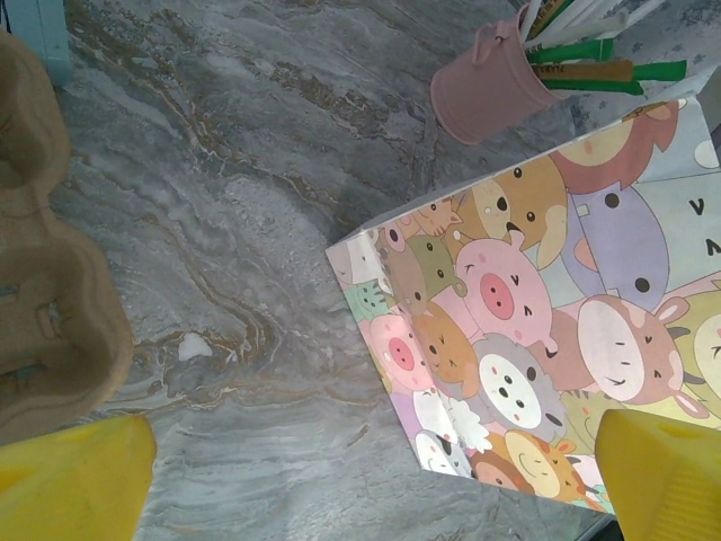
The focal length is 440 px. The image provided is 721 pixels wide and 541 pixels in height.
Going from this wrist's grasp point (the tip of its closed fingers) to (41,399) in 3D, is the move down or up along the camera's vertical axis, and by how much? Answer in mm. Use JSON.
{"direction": "down", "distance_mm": 27}

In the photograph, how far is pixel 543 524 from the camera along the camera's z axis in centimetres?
45.9

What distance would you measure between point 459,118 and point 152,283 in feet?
1.132

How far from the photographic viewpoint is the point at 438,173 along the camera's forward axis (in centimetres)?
46.4

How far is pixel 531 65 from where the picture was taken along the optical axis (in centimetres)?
38.6

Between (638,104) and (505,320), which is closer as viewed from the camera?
(505,320)

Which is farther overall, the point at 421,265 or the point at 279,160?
the point at 279,160

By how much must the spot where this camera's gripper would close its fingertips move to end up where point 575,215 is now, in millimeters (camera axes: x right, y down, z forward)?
(91, -59, 102)

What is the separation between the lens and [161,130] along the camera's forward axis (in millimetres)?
309

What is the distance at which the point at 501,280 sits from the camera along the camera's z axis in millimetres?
238

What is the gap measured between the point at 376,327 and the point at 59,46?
27.3cm

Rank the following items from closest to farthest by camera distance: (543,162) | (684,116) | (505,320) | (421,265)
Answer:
(684,116) → (543,162) → (505,320) → (421,265)

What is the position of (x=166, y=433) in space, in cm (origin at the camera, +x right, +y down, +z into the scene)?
(-12.6, 10.2, 27.7)

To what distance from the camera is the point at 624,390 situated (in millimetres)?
206

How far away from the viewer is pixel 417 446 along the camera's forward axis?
1.228 feet

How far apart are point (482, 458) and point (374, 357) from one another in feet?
0.370

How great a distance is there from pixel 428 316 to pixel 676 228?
0.518ft

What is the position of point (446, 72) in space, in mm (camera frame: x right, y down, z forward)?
(85, -210, 465)

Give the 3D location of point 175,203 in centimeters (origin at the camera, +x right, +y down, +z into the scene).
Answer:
(-13.2, -4.7, 30.5)

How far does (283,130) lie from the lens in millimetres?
366

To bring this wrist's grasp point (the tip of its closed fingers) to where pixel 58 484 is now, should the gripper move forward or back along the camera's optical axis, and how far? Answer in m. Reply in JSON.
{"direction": "back", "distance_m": 0.026}

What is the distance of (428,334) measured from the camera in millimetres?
304

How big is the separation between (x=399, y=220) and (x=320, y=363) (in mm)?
135

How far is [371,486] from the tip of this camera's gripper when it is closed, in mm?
294

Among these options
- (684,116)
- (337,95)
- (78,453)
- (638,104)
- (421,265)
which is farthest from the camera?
(638,104)

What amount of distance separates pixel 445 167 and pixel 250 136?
0.216 m

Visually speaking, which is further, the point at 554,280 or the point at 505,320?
the point at 505,320
